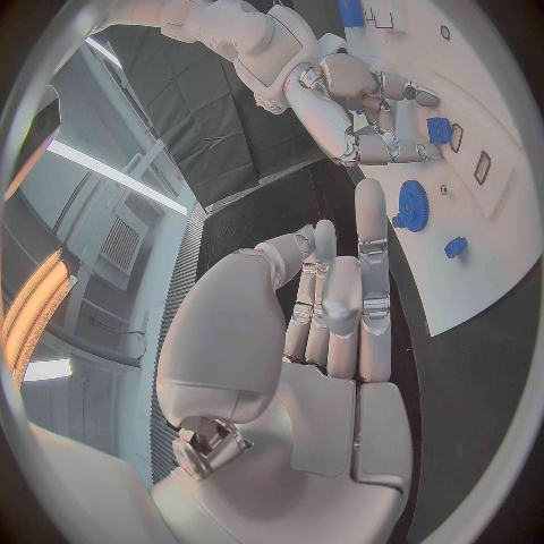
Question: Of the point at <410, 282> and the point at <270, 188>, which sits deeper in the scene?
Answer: The point at <270, 188>

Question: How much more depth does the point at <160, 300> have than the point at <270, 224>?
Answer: Approximately 21.7 inches

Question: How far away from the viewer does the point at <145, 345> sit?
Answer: Approximately 58.2 inches

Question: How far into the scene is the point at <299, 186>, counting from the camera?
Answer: Approximately 41.3 inches

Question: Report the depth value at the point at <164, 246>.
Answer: Approximately 74.2 inches

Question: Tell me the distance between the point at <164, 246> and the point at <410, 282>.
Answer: Approximately 97.9 inches

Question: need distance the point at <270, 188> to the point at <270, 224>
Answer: Approximately 12.3 inches

